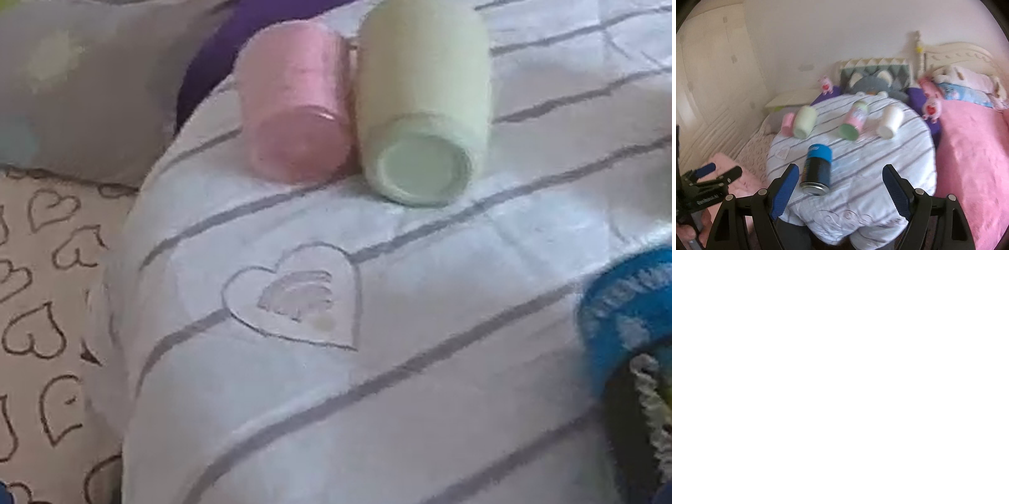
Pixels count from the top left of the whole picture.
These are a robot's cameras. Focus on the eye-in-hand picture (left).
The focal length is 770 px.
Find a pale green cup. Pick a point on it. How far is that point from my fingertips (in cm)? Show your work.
Where the fingertips would meet: pixel (328, 457), depth ~ 13.1 cm
Pale green cup: pixel (422, 95), depth ~ 36.7 cm
Forward = object depth - fingertip depth = 36.7 - 13.1 = 23.6 cm
Right of the fingertips ~ 4.5 cm
Down from the fingertips ~ -11.4 cm
Distance = sqrt(forward**2 + right**2 + down**2) = sqrt(23.6**2 + 4.5**2 + (-11.4)**2) = 26.6 cm
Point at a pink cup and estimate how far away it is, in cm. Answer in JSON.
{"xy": [294, 101], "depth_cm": 38.2}
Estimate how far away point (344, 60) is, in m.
0.409
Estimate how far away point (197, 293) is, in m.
0.358
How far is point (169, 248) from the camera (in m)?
0.383
